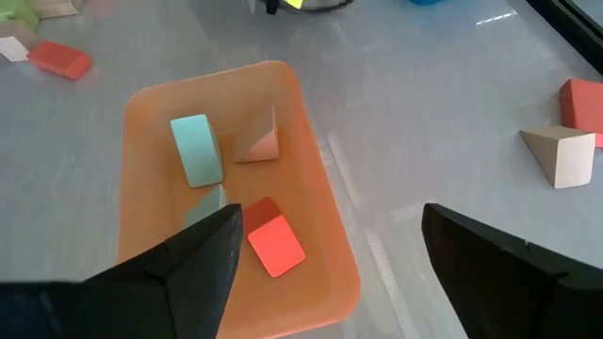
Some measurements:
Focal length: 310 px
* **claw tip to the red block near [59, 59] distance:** 37.1 cm
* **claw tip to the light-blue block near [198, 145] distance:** 17.1 cm
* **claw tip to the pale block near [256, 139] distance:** 15.3 cm
